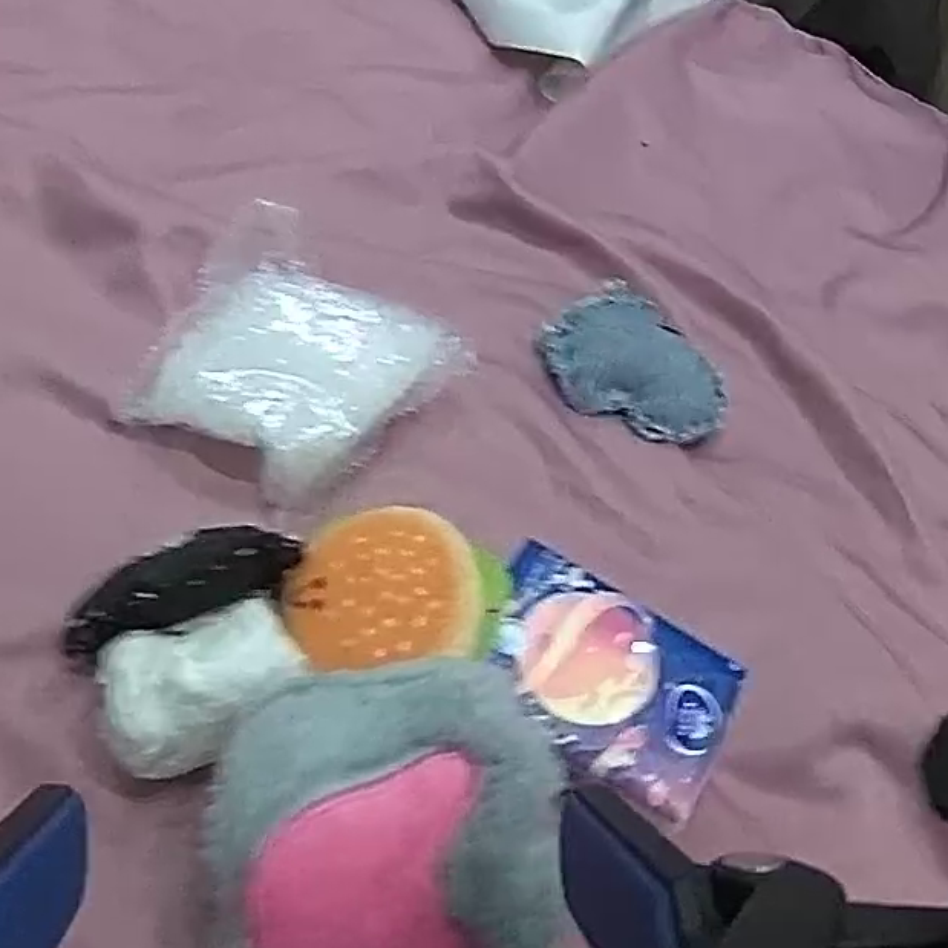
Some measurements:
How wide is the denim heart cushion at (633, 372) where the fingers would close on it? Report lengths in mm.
59 millimeters
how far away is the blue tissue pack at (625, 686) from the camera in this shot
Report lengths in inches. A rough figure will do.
11 inches
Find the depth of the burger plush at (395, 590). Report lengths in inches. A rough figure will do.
10 inches
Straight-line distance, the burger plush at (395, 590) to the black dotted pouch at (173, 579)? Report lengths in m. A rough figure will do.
0.05 meters
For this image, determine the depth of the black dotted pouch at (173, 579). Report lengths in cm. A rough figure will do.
24 centimeters
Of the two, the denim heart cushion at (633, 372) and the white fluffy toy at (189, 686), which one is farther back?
The denim heart cushion
